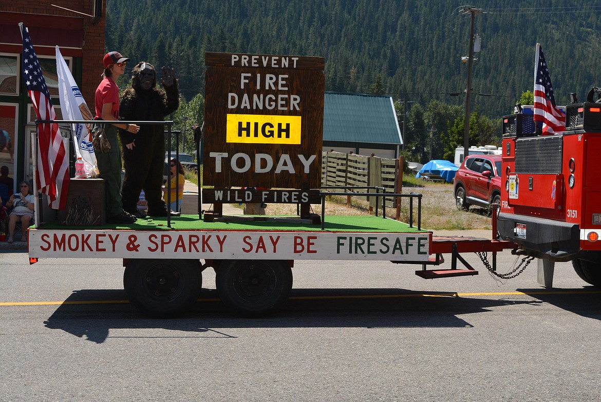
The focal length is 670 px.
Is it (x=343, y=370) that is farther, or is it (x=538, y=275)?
(x=538, y=275)

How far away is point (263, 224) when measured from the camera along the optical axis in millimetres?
7414

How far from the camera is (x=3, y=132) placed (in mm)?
14461

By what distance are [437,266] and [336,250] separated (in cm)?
440

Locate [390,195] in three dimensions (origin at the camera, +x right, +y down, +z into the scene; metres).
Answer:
(0.92, -0.06, 6.84)

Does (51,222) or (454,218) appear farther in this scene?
(454,218)

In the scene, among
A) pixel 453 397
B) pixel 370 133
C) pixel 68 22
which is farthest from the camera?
pixel 370 133

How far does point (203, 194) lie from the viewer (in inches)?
302

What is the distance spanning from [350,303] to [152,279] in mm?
2421

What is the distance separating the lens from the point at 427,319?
7121mm

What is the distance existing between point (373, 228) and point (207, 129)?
216 centimetres

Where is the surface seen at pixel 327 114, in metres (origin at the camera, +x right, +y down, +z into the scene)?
(1.77, -5.56, 42.88)

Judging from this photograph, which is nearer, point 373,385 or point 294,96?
point 373,385

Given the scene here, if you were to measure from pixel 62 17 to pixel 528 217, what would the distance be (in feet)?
35.8

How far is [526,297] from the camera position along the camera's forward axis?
841cm

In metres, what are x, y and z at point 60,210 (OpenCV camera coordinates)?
(-2.48, 0.10, 6.88)

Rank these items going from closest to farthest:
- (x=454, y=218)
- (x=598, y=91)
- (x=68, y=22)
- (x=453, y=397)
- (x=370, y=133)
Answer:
(x=453, y=397), (x=598, y=91), (x=68, y=22), (x=454, y=218), (x=370, y=133)

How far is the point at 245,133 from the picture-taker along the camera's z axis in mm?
7613

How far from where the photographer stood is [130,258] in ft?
21.9

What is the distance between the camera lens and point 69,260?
1085cm

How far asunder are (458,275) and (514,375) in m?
2.09

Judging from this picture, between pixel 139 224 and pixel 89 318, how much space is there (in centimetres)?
111

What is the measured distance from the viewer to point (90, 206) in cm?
692
